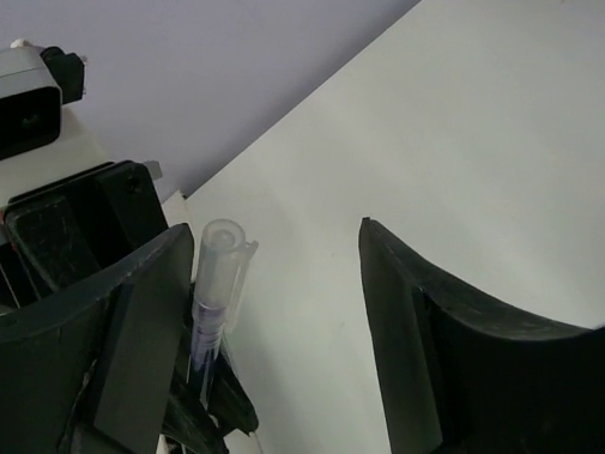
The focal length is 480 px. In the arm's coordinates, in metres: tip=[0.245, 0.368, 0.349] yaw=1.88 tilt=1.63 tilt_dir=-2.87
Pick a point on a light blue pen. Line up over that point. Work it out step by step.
Light blue pen: pixel (224, 283)
Where the gripper would land: (505, 449)
Offset right in the picture ≈ -0.019 m
Offset up in the picture ≈ -0.013 m (measured in the arm's xy plane; from this camera angle, the point appears above the landing spot)
Picture right, in the arm's axes = (cos(yaw), sin(yaw)) = (cos(1.88), sin(1.88)) = (-0.304, 0.953)
Picture up, in the arm's axes = (-sin(yaw), cos(yaw)) = (-0.953, -0.304)
Move = offset right × picture right + offset up × picture up = -0.019 × (-0.304, 0.953) + (-0.013) × (-0.953, -0.304) = (0.018, -0.014) m
New position = tip + move = (0.245, 0.368) + (0.018, -0.014) = (0.263, 0.354) m
Length of the move = √(0.018² + (-0.014)²) = 0.023 m
Lined up to begin with (within 0.02 m)? 0.023 ≥ 0.02, so no
